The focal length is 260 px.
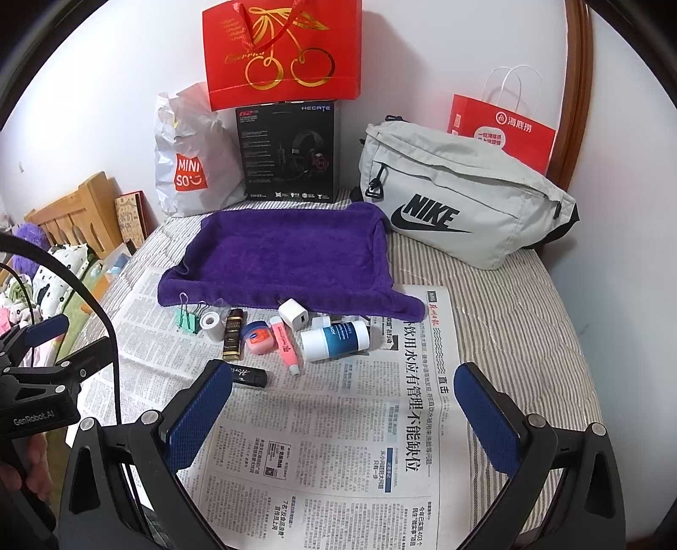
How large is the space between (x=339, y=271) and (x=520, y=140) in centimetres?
46.3

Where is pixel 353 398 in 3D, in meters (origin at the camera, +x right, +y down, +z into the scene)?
(0.010, 0.118, 0.262)

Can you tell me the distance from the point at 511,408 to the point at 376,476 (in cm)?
19.9

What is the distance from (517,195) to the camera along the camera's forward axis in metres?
0.326

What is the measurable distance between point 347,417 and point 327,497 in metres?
0.089

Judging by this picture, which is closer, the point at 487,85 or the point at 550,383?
the point at 550,383

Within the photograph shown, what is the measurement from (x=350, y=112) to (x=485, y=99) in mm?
317

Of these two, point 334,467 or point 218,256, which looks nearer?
point 334,467

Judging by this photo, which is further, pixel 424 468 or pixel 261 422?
pixel 261 422

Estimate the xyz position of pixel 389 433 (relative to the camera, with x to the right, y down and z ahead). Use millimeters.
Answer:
(46, 149, 235)

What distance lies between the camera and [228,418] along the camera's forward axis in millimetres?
236

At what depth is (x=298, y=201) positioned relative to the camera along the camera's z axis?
1.856 feet

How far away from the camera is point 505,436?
6.0cm

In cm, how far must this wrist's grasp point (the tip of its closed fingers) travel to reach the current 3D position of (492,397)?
7.4

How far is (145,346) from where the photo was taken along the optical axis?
29.1cm

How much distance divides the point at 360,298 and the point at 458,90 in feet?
1.686

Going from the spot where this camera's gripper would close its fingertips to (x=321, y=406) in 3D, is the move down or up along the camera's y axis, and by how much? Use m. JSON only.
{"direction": "down", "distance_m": 0.089}

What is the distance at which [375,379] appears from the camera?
280mm

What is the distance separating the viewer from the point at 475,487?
7.24 inches

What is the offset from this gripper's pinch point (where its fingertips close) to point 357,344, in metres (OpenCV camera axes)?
(0.014, 0.027, 0.159)

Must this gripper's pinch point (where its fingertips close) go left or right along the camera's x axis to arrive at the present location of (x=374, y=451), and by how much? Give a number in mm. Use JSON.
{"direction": "right", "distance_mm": 29}

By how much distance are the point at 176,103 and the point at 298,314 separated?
430mm

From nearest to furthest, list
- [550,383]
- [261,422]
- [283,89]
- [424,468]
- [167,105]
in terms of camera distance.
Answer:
[424,468] → [261,422] → [550,383] → [167,105] → [283,89]

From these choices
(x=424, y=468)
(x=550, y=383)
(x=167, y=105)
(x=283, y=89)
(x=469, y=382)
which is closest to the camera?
(x=469, y=382)

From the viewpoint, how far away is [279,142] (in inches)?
18.27

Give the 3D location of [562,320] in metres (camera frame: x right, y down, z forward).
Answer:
(0.386, 0.057, 0.338)

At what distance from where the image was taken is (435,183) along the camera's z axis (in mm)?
388
